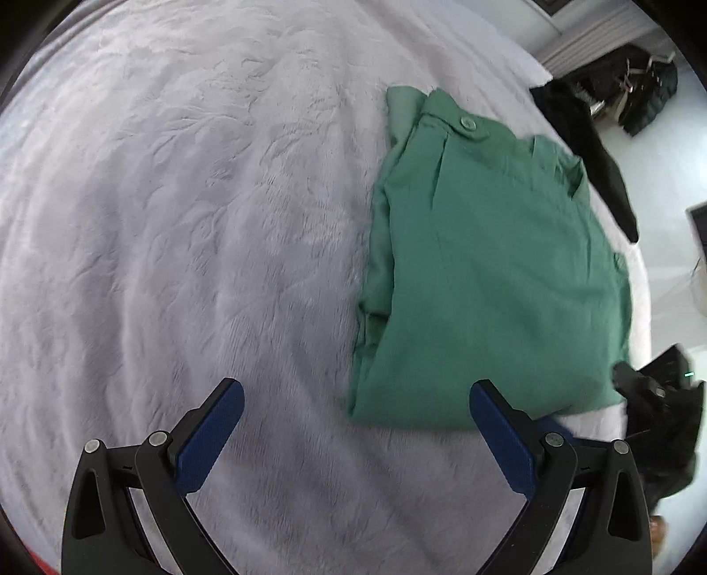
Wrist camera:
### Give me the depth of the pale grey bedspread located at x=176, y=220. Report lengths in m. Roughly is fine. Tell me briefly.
About 0.12 metres from the camera.

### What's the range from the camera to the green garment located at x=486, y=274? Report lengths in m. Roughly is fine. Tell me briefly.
Estimated at 0.16 metres.

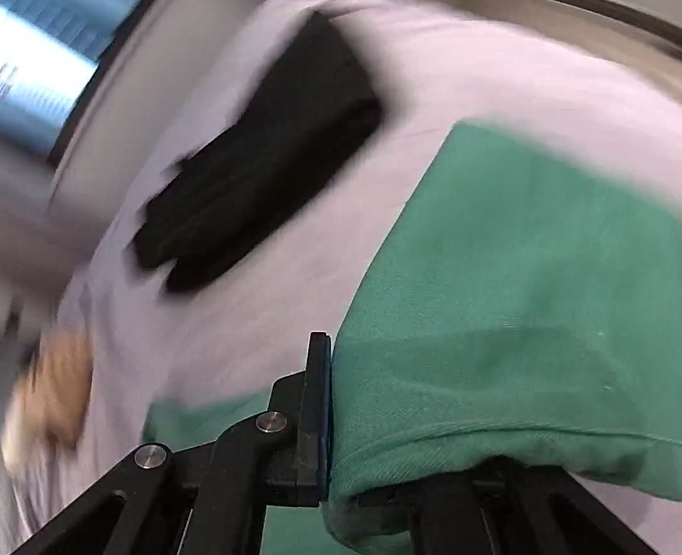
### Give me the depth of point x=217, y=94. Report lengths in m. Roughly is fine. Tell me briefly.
About 0.81 metres from the camera.

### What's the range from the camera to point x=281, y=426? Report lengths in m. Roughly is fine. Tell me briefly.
Estimated at 0.08 metres.

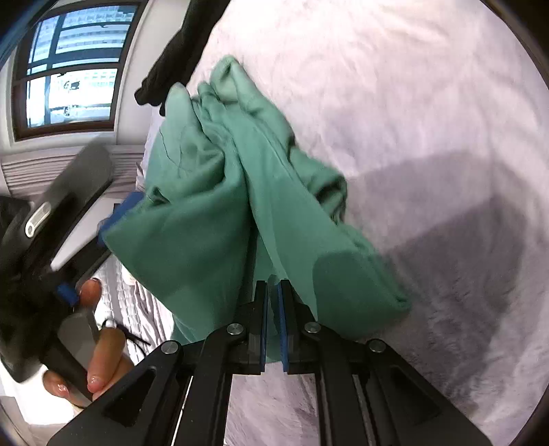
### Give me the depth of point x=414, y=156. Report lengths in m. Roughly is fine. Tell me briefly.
About 0.08 metres from the camera.

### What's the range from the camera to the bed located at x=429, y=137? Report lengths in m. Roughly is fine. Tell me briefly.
Estimated at 0.07 metres.

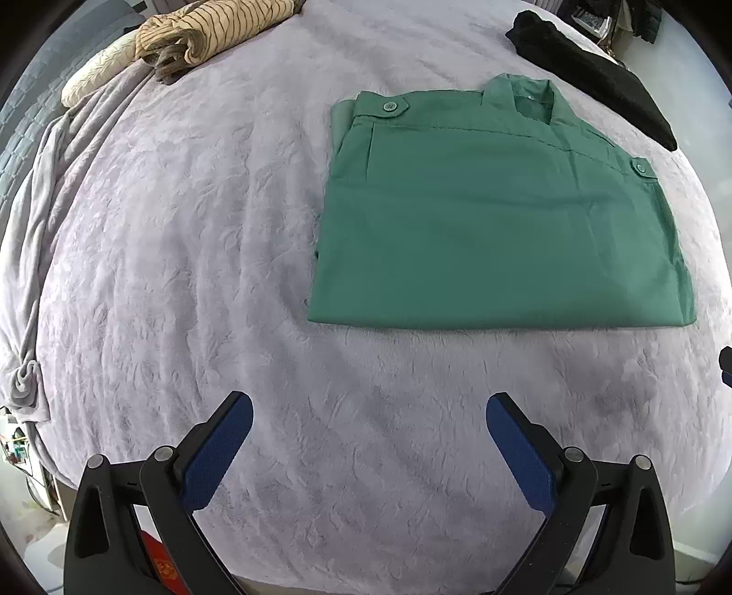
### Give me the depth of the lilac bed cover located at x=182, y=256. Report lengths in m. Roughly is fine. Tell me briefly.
About 0.25 metres from the camera.

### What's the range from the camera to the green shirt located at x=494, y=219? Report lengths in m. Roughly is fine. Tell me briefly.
Estimated at 0.22 metres.

